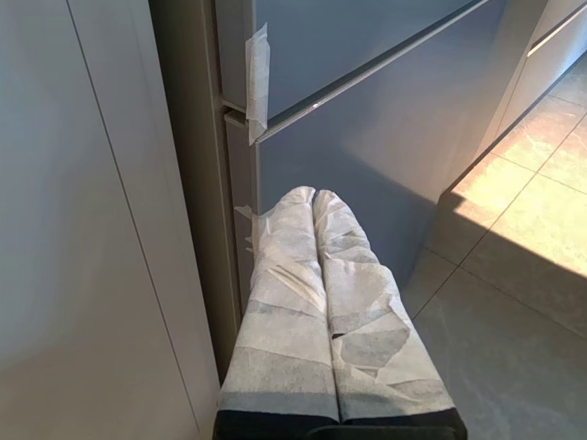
From the viewpoint of this shot, is the spot at pixel x=449, y=269 under 80 centimetres away?
A) No
B) Yes

A) No

Which is at a greater distance from the camera, the spot at pixel x=151, y=94 or the spot at pixel x=380, y=147?
A) the spot at pixel x=380, y=147
B) the spot at pixel x=151, y=94

A) the spot at pixel x=380, y=147

Does the spot at pixel x=35, y=71 sit beyond the 10 centimetres mark from the camera?
A) Yes
B) No

A) Yes

How far back from the spot at pixel x=224, y=70 is the spot at pixel x=583, y=294 along the optical axis?
A) 89.0 centimetres
B) 42.0 centimetres
C) 19.8 centimetres

A) 89.0 centimetres

How far does the spot at pixel x=583, y=294 sit from the spot at pixel x=151, y=94?
A) 219.0 centimetres
B) 130.6 centimetres
C) 77.9 centimetres

B) 130.6 centimetres

